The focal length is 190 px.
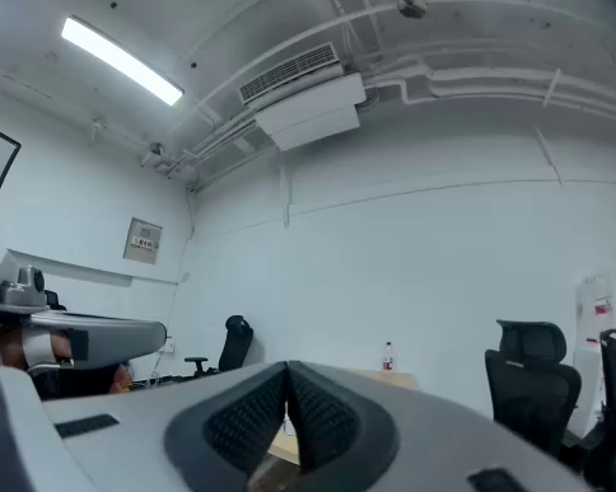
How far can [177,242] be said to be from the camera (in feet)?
7.904

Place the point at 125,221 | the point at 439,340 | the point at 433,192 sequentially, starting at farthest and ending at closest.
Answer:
the point at 125,221 > the point at 433,192 > the point at 439,340

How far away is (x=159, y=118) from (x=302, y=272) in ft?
7.522

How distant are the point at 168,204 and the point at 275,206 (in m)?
1.663

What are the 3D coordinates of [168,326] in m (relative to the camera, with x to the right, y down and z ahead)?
(-1.940, 1.094, 2.142)

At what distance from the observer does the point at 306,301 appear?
5.235 feet

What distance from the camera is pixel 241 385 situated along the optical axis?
0.215 feet

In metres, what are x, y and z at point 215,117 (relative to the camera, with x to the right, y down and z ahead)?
(-1.007, -1.480, 1.842)

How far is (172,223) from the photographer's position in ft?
7.783

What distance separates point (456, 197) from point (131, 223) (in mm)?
3390

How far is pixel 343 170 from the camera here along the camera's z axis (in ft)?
6.079

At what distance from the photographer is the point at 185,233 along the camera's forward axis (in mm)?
2540

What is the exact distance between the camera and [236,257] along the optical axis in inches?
81.35

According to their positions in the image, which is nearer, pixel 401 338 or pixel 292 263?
pixel 401 338

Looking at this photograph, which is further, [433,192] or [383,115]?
[383,115]

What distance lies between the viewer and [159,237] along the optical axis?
217.6 cm

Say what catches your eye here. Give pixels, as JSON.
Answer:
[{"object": "table", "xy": [383, 382]}]

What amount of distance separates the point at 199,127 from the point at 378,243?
234.6cm
